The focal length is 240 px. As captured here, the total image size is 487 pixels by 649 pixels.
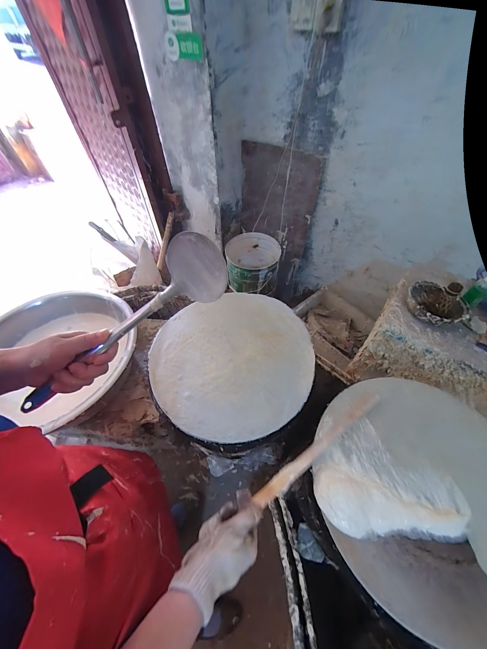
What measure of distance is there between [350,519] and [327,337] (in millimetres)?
1025

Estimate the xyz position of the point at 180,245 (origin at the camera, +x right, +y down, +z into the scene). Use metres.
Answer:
(-0.085, -0.106, 0.330)

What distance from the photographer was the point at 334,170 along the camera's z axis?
1090 millimetres

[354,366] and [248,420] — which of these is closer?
[248,420]

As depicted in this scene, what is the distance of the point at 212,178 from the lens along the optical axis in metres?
1.261

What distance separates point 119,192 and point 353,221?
155.1cm

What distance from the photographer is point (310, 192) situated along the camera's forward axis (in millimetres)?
1223

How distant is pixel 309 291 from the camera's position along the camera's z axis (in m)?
1.728

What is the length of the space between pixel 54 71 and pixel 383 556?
234.9 centimetres

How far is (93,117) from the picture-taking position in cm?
128.8

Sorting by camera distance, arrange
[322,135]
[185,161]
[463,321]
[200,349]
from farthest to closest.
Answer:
1. [185,161]
2. [322,135]
3. [463,321]
4. [200,349]

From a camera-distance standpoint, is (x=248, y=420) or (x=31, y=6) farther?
(x=31, y=6)

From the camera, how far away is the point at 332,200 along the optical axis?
1194 millimetres

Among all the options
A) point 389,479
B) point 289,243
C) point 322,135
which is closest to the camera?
point 389,479

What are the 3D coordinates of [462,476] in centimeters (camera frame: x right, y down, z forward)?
(38.2, 26.4, 42.4)

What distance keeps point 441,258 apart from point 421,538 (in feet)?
3.608

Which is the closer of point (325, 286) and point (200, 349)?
point (200, 349)

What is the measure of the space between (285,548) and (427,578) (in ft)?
0.707

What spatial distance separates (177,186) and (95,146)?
23.16 inches

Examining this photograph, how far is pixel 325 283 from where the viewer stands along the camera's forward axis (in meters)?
1.566

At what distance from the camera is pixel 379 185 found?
40.71 inches

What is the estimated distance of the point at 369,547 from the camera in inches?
14.80

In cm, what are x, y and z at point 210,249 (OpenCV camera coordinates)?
(-4.4, -9.8, 31.9)
